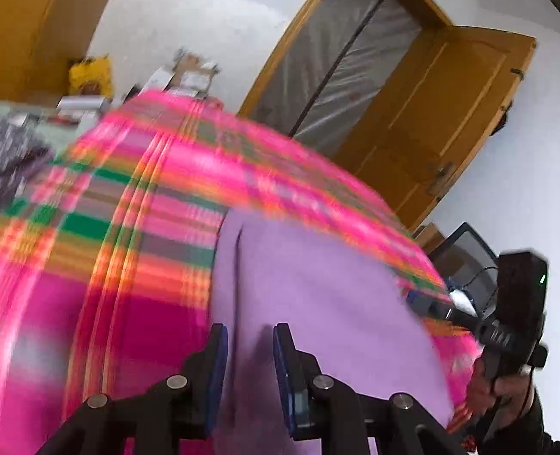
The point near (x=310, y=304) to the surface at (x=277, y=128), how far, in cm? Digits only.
177.6
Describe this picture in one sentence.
A black gripper hovers over a piece of purple fabric lying on a bright pink and green plaid surface, with a wooden door in the tilted background.
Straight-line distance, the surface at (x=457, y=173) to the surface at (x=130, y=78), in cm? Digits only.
164.5
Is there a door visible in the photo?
Yes, there is a door in view.
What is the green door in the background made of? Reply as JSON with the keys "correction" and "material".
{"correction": "The door is brown, not green.", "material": "It looks like wood."}
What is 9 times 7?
It is 63.
